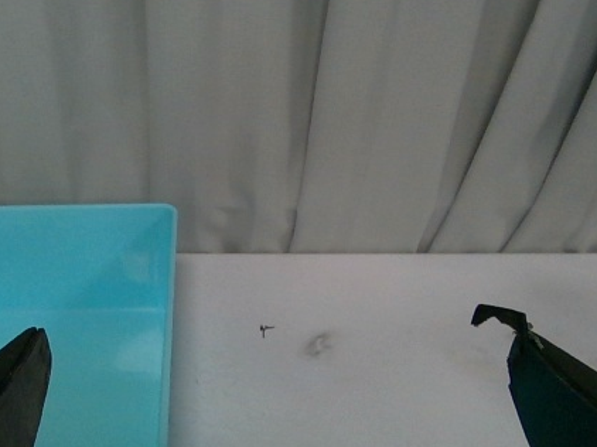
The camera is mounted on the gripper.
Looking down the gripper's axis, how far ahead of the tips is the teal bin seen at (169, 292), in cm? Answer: Roughly 21.6 centimeters.
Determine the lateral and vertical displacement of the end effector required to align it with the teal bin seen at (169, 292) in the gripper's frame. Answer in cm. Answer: 4.0 centimeters left and 15.9 centimeters down.
